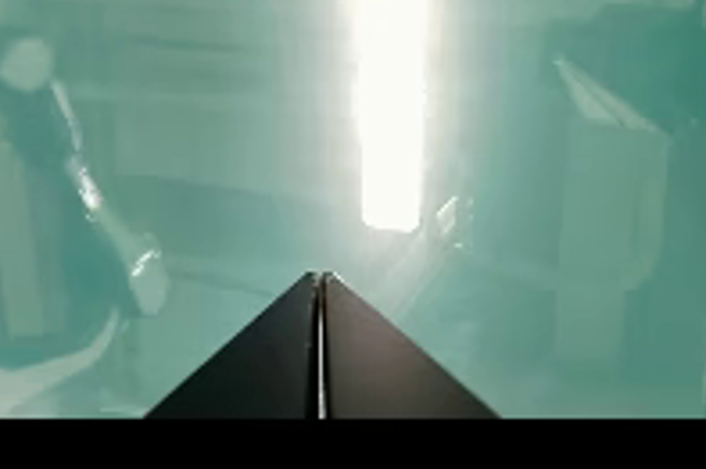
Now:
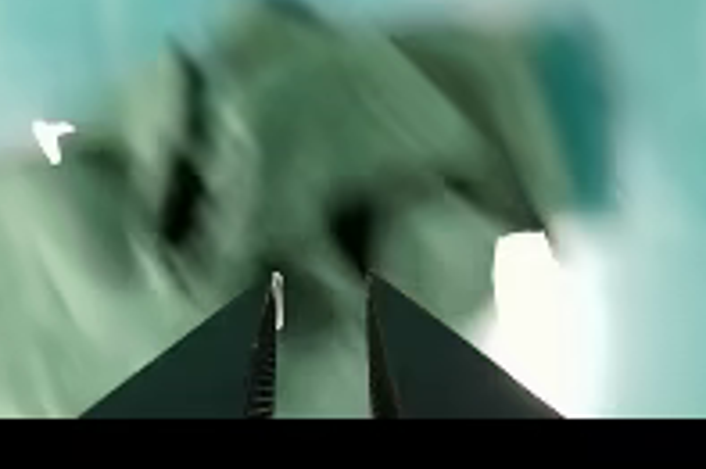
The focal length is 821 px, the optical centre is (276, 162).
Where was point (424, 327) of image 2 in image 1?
on the gripper
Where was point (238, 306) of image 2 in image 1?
on the gripper
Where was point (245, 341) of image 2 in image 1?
on the gripper
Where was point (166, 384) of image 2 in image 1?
on the gripper
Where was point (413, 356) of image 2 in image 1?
on the gripper
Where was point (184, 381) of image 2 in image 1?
on the gripper
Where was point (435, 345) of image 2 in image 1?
on the gripper
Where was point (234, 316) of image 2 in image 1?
on the gripper
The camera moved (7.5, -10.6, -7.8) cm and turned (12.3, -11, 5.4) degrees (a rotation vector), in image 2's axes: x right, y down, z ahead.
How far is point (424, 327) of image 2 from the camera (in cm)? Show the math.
Match in image 1: it moves with the camera, so can't triangulate
Depth ~ 13.7 cm
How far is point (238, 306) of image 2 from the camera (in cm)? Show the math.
Match in image 1: it moves with the camera, so can't triangulate
Depth ~ 14.8 cm
